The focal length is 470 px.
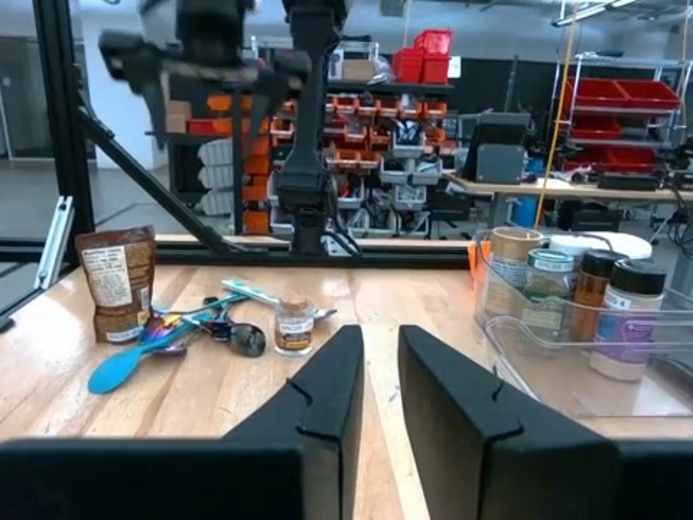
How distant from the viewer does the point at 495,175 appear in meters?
2.276

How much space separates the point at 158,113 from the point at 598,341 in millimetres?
463

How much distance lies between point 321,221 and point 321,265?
0.228ft

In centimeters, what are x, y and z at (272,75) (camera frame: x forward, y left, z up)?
(41.5, 6.6, 16.3)

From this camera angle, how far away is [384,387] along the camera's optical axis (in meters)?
0.433

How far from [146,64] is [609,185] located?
7.968 ft

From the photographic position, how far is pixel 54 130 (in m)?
0.656

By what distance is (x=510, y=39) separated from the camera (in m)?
4.576

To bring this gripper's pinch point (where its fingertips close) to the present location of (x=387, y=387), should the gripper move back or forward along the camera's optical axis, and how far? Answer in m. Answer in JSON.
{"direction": "forward", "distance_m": 0.324}

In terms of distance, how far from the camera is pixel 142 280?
0.487 m

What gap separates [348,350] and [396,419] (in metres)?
0.324

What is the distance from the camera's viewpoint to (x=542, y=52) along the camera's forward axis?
4.604 metres

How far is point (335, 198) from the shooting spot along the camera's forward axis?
2.558 feet

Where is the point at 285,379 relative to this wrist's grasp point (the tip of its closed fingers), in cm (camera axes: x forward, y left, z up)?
(32.7, 6.5, -9.2)

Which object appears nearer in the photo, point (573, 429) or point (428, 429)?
point (573, 429)

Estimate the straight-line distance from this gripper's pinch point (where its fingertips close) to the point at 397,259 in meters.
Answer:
0.659

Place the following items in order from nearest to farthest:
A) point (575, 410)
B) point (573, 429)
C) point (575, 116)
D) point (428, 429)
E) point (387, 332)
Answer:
point (573, 429), point (428, 429), point (575, 410), point (387, 332), point (575, 116)

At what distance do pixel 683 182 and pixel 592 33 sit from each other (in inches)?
117.15

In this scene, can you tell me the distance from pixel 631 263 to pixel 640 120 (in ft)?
13.582

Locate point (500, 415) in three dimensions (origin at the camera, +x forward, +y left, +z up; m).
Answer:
(0.064, -0.021, -0.021)

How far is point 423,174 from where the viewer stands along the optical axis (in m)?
2.269

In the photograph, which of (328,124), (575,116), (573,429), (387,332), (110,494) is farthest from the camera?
(575,116)

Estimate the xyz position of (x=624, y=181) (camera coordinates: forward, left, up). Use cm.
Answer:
(232.5, -136.4, 38.6)

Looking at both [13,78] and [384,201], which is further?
[13,78]

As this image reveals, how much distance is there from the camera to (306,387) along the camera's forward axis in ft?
0.238

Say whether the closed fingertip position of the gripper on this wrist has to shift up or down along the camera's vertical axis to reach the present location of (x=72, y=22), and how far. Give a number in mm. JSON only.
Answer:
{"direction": "up", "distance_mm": 350}

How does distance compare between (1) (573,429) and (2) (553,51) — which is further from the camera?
(2) (553,51)
